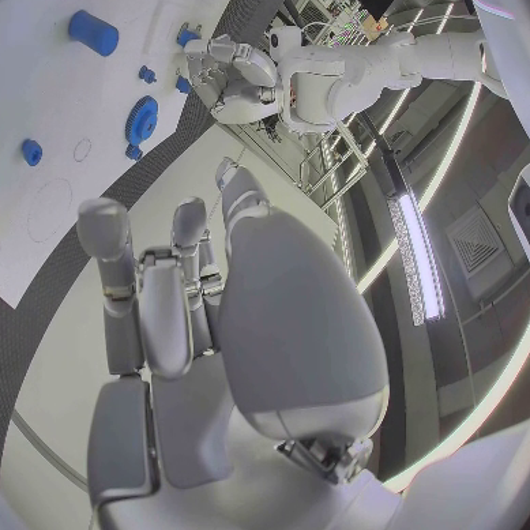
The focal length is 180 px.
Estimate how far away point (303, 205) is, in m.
1.27
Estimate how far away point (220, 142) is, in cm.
119.0
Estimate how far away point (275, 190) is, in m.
1.21
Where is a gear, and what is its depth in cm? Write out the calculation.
Position in the image: (142, 123)
Endpoints: (132, 145), (151, 98)
Apparent size = √((151 - 132)² + (145 - 98)²) = 51 px
Real size ≈ 6.1 cm
Distance = focal length · real size / apparent size = 180 · 6.1 / 51 = 21.5 cm
